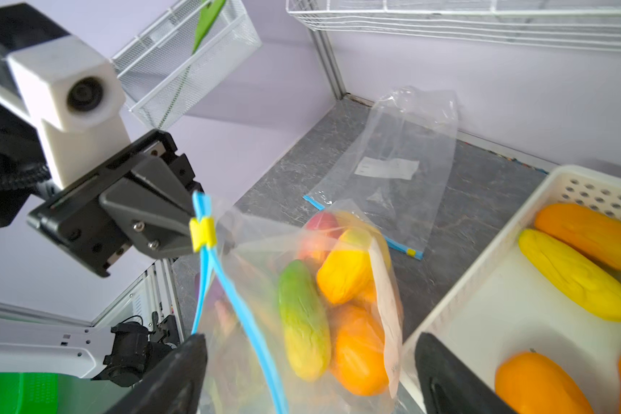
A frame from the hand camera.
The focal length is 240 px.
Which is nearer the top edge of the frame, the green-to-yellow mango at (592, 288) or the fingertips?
the green-to-yellow mango at (592, 288)

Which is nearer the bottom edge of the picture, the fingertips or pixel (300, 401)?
pixel (300, 401)

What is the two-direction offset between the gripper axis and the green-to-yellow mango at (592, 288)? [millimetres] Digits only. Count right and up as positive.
(+318, -106)

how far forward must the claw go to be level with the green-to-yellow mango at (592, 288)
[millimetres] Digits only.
148

